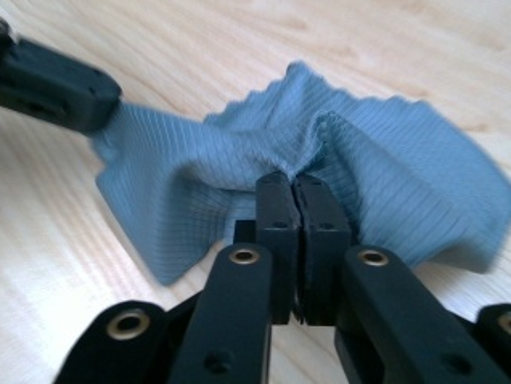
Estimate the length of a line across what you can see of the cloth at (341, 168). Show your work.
Actual span ≈ 16.6 cm
Endpoints: (98, 178), (492, 162)
Apparent span = √((492 − 98)² + (178 − 162)²) = 394 px
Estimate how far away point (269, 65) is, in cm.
20.3
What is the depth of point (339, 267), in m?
0.077
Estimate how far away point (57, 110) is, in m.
0.140
